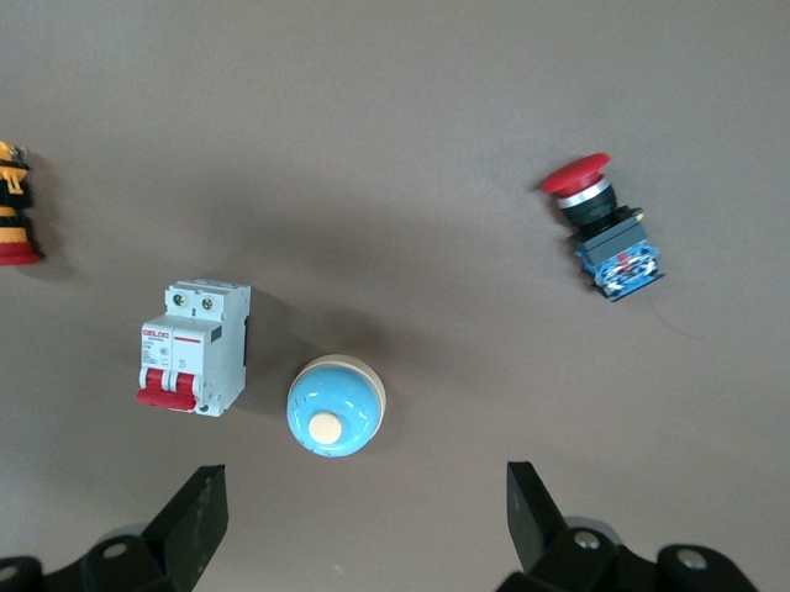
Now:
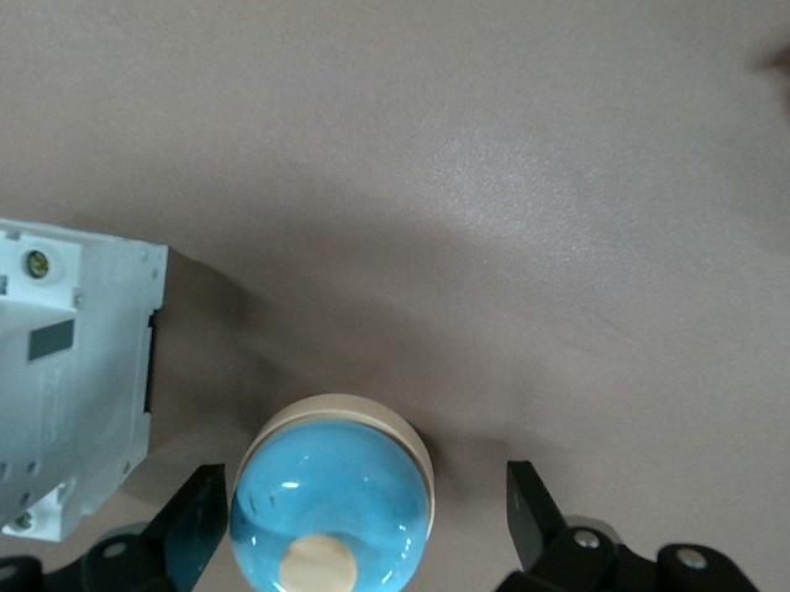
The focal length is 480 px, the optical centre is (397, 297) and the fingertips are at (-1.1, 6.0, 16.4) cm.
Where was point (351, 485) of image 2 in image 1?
[341, 395]
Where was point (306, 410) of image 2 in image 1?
[322, 361]
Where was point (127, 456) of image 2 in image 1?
[237, 386]
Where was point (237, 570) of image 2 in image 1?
[289, 429]
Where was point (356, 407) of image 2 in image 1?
[346, 361]
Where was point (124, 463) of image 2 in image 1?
[236, 389]
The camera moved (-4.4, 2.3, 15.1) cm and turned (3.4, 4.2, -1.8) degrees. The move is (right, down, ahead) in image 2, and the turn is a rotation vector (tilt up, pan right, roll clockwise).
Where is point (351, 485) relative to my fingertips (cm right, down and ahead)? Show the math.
In image 1: (341, 395)
Lens distortion: small
Without the rotation = (341, 395) rotated by (-3.4, -4.2, 1.8) degrees = (300, 424)
Disparity in y = 424 − 485 = -61 px
Pixels from centre = 424 − 297 = 127 px
Depth = (focal length × move down − pixels from centre × move ahead) / disparity = (480 × 2.3 − 127 × 15.1) / (-61) = (1104 − 1917.7) / (-61) = -813.7 / (-61) = 13.3 cm
Right of the camera = (x − centre x) × depth / focal length = (351 − 397) × 13.3 / 480 = -1.3 cm
Down from the camera = (y − centre y) × depth / focal length = (485 − 297) × 13.3 / 480 = 5.2 cm
Offset = (right, down, depth) − fingertips = (-1.3, 5.2, 13.3) − (-1.1, 6.0, 16.4) = (-0.2, -0.8, -3.1) cm
Between the fingers? maybe
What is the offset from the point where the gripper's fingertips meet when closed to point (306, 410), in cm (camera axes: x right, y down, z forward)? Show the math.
In image 1: (322, 361)
Lens distortion: small
Without the rotation = (322, 361) rotated by (-3.4, -4.2, 1.8) degrees = (282, 388)
Disparity in x = 282 − 306 = -24 px
Pixels from centre = 282 − 397 = -115 px
Depth = (focal length × move right − pixels from centre × move ahead) / disparity = (480 × (-4.4) − (-115) × 15.1) / (-24) = (-2112 − (-1736.5)) / (-24) = -375.5 / (-24) = 15.6 cm
Right of the camera = (x − centre x) × depth / focal length = (306 − 397) × 15.6 / 480 = -3.0 cm
Down from the camera = (y − centre y) × depth / focal length = (410 − 297) × 15.6 / 480 = 3.7 cm
Offset = (right, down, depth) − fingertips = (-3.0, 3.7, 15.6) − (-1.1, 6.0, 16.4) = (-1.9, -2.3, -0.8) cm
Between the fingers? no
